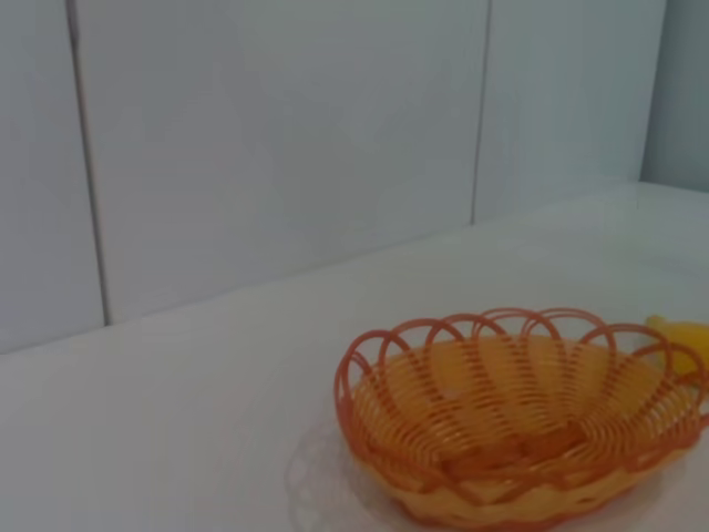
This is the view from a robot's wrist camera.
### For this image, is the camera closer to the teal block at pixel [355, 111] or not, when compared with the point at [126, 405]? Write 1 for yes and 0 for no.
This image doesn't seem to have a teal block in it.

